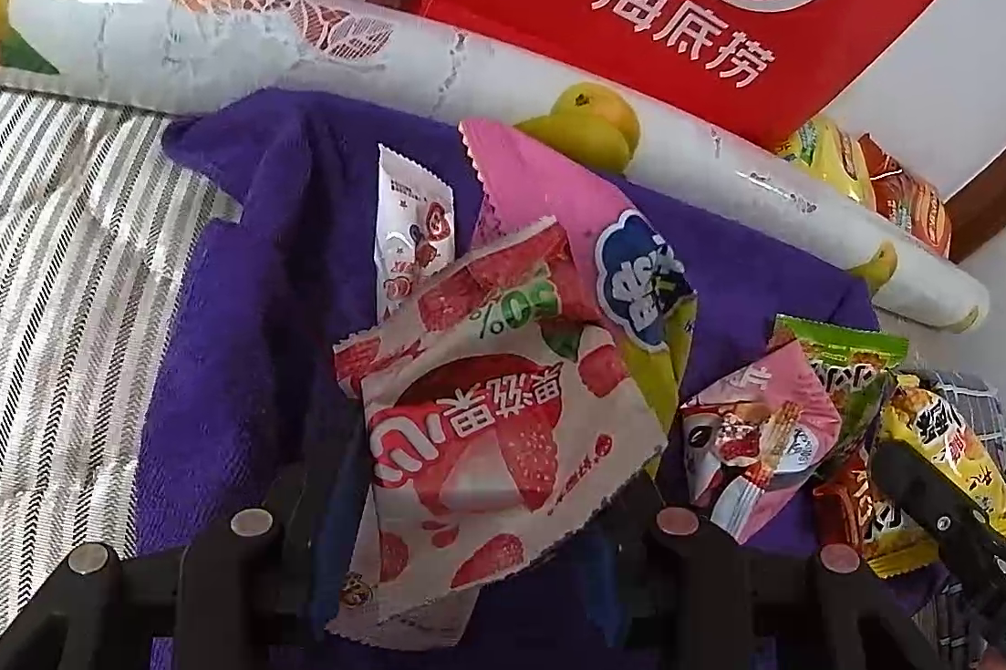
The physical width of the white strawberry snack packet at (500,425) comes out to 5.1 cm.
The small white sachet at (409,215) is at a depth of 14.3 cm.
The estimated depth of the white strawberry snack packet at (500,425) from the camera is 10.2 cm.
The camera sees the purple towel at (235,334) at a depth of 13.1 cm.
